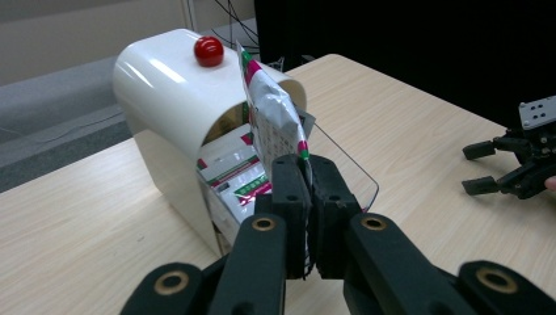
Query: Which is closest to the camera between the red knob @ (209, 50) and point (348, 75)?
Result: The red knob @ (209, 50) is nearer.
Query: Tell me whether point (442, 230) is closer to the camera than point (16, 95).
Result: yes
Query: Give me the depth of point (384, 223).
Result: Roughly 7.2 centimetres.
Query: Find the depth of point (119, 264).
Result: About 33.4 centimetres.
